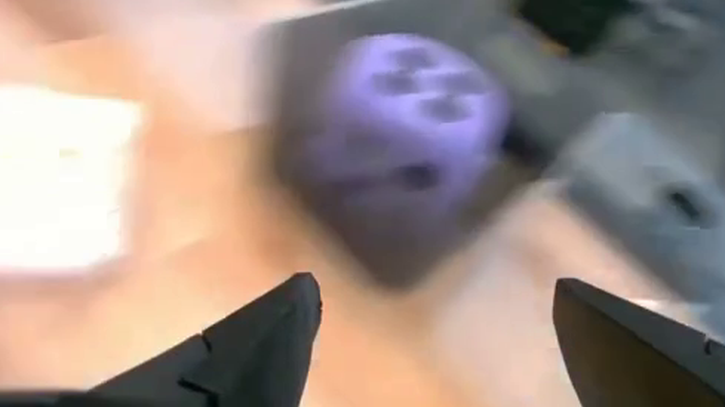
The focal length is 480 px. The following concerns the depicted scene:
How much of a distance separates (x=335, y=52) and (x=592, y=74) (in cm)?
264.1

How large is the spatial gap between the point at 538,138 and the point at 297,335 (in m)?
0.307

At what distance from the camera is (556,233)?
33.6 cm

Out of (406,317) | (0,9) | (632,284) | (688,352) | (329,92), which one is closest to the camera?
(688,352)

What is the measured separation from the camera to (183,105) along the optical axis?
29.2 cm

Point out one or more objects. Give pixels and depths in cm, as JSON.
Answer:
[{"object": "purple die", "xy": [399, 138], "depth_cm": 22.2}]

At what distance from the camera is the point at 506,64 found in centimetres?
34.9

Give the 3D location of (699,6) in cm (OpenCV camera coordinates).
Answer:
(164.1, -96.3, 226.0)

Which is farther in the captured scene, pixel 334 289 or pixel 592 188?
pixel 592 188

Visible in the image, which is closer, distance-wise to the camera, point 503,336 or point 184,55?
point 503,336

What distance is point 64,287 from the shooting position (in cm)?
20.9

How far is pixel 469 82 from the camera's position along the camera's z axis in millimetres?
255

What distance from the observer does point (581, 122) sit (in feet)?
1.081

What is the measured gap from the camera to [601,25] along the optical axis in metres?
2.422

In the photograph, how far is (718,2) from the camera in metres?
2.245

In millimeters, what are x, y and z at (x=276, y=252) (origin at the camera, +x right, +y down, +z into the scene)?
(-45, 26, 255)

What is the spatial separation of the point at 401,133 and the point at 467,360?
0.124 metres

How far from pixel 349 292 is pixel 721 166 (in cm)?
290.8
